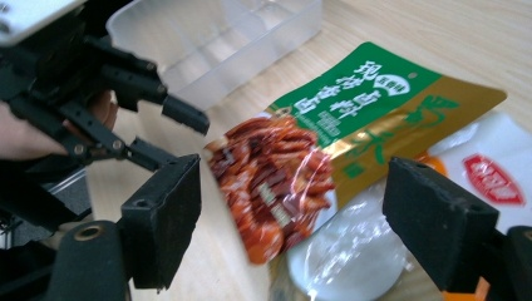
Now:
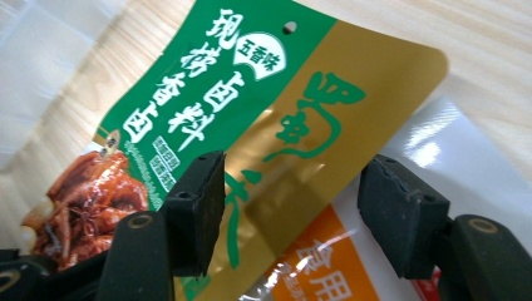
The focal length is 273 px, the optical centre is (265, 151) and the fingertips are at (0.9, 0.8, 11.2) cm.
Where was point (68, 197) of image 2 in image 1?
[246, 136]
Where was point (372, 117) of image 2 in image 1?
[462, 113]
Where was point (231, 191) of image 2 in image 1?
[374, 139]
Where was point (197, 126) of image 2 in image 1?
[350, 109]
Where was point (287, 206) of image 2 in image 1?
[411, 145]
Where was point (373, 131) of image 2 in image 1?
[463, 118]
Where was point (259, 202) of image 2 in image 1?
[392, 143]
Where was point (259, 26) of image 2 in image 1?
[392, 72]
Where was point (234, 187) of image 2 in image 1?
[375, 138]
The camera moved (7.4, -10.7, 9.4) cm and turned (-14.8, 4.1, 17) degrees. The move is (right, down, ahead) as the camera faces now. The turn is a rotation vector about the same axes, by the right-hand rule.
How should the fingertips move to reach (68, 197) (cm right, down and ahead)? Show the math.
Same point in image 1: (246, 136)
Lens distortion: small
Corrected for the turn = (246, 136) rotated by (14.8, -4.1, -17) degrees = (210, 73)
Shift in x = 210 - 68 = 142 px
Pixels from centre = 210 - 265 = -55 px
Depth = (focal length * move right - pixels from centre * move ahead) / shift = (273 * 7.4 - (-55) * 9.4) / 142 = (2020.2 - (-517)) / 142 = 2537.2 / 142 = 17.9 cm
Right of the camera = (x - centre x) * depth / focal length = (68 - 265) * 17.9 / 273 = -12.9 cm
Down from the camera = (y - centre y) * depth / focal length = (197 - 151) * 17.9 / 273 = 3.0 cm
From the fingertips = (right, down, depth) - fingertips = (-12.9, 3.0, 17.9) - (0.9, 0.8, 11.2) = (-13.8, 2.2, 6.7) cm
Between the fingers? no
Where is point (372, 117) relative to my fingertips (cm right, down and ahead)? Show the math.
Same point in image 1: (462, 113)
Lens distortion: small
Corrected for the turn = (462, 113) rotated by (14.8, -4.1, -17) degrees = (421, -17)
Shift in y = -17 - 117 = -134 px
Pixels from centre = -17 - 151 = -168 px
Depth = (focal length * move down - pixels from centre * move ahead) / shift = (273 * (-10.7) - (-168) * 9.4) / (-134) = (-2921.1 - (-1579.2)) / (-134) = -1341.9 / (-134) = 10.0 cm
Right of the camera = (x - centre x) * depth / focal length = (372 - 265) * 10.0 / 273 = 3.9 cm
Down from the camera = (y - centre y) * depth / focal length = (117 - 151) * 10.0 / 273 = -1.2 cm
From the fingertips = (right, down, depth) - fingertips = (3.9, -1.2, 10.0) - (0.9, 0.8, 11.2) = (3.0, -2.0, -1.2) cm
Between the fingers? no
